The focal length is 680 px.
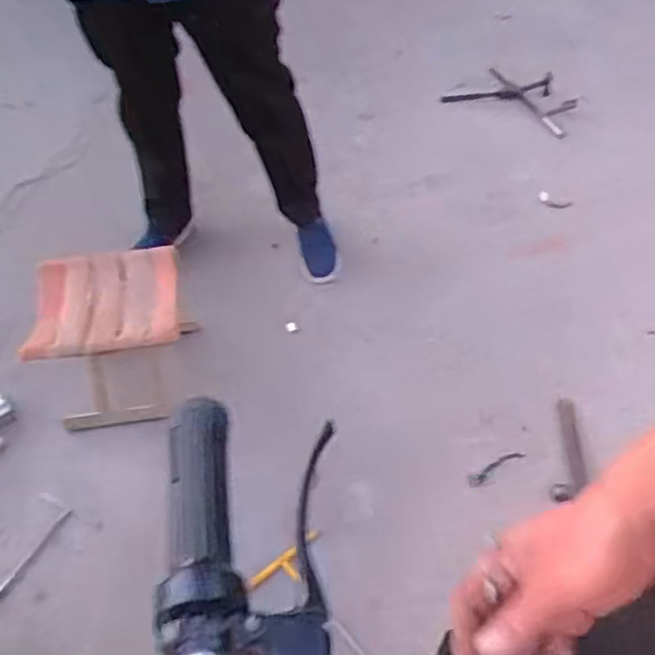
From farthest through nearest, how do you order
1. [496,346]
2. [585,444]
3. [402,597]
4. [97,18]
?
[496,346] → [585,444] → [402,597] → [97,18]

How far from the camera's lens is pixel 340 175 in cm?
171.0

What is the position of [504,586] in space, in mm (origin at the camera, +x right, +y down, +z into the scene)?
(103, 150, 390)

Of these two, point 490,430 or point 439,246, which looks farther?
point 439,246

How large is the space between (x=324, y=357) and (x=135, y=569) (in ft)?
2.02

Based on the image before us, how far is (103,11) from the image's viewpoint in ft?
3.71

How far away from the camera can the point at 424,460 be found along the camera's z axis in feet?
4.49

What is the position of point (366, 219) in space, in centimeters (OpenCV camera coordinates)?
(10.1, -27.5, 171.4)

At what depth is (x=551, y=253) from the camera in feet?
5.74

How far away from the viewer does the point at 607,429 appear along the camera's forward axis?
1.49m

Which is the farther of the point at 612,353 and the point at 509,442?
the point at 612,353

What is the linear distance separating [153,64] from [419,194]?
29.10 inches

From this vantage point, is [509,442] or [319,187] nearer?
[509,442]

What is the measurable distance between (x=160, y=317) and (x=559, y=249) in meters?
1.05

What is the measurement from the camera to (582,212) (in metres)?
1.81

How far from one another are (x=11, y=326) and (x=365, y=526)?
922 millimetres

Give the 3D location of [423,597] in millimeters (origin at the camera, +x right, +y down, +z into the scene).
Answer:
(181, 507, 1272)

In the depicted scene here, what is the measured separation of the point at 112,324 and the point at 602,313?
1.16m

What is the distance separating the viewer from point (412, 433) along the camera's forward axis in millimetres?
1393

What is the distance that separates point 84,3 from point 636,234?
144.0 centimetres

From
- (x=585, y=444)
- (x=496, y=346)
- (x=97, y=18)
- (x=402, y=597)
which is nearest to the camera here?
(x=97, y=18)

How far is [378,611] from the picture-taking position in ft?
4.11

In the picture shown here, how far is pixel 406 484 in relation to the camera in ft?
4.48
